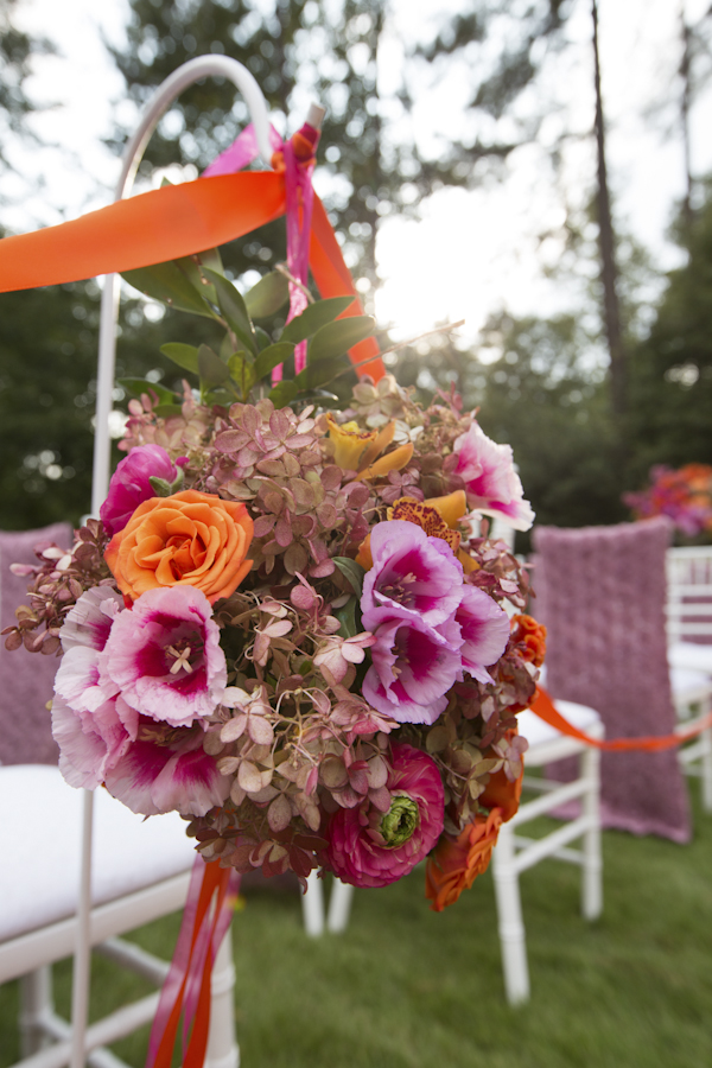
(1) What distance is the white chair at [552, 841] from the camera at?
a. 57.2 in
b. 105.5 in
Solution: a
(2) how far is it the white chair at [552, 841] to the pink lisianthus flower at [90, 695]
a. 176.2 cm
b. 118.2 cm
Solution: b
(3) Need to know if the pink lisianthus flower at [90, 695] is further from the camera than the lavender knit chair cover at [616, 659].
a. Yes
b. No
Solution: b
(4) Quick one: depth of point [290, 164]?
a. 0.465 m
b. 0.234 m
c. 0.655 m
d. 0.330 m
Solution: c
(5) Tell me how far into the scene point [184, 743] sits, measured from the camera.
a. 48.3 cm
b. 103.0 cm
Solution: a
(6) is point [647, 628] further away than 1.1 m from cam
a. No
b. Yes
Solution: b
